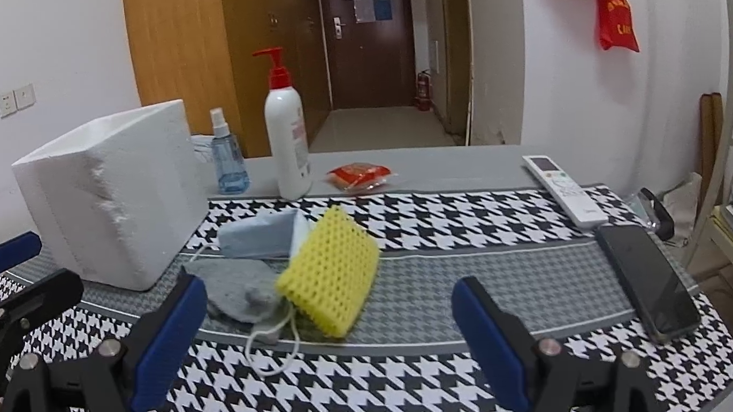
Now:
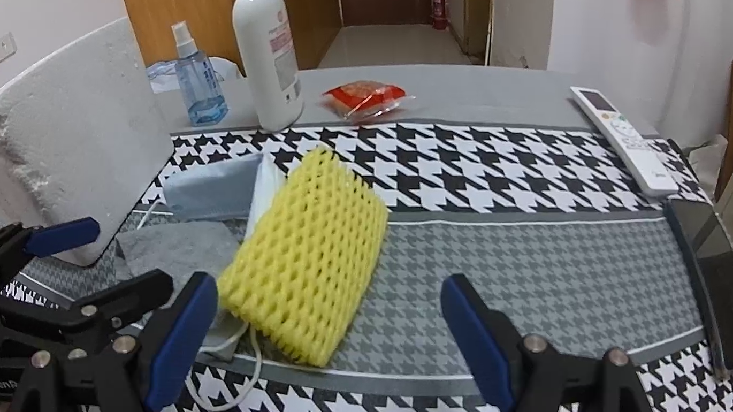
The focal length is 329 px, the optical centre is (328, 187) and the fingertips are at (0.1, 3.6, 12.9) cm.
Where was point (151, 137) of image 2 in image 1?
[194, 198]
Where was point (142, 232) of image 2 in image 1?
[201, 263]
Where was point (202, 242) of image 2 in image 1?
[248, 272]
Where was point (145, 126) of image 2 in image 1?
[191, 188]
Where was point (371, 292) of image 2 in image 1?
[371, 298]
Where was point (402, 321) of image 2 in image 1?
[393, 313]
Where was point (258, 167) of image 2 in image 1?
[294, 217]
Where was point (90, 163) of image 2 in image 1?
[154, 210]
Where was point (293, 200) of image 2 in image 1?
[321, 236]
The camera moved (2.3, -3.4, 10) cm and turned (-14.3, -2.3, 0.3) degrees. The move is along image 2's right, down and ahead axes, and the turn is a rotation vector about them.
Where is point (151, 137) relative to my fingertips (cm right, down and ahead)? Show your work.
Match in image 1: (194, 198)
Lens distortion: too large to triangulate
Estimated depth ≈ 29.4 cm
Right of the camera ≈ -17.8 cm
Down from the camera ≈ -5.0 cm
From the fingertips = (right, down, depth) - fingertips = (-17.8, -5.0, 29.4) - (0.1, 3.6, 12.9) = (-17.9, -8.6, 16.5) cm
Between the fingers? no
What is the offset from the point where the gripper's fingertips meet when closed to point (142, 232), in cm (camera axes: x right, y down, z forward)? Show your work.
Match in image 1: (201, 263)
Lens distortion: too large to triangulate
Estimated depth ≈ 20.1 cm
Right of the camera ≈ -13.0 cm
Down from the camera ≈ 3.1 cm
From the fingertips = (right, down, depth) - fingertips = (-13.0, 3.1, 20.1) - (0.1, 3.6, 12.9) = (-13.1, -0.5, 7.2) cm
Between the fingers? no
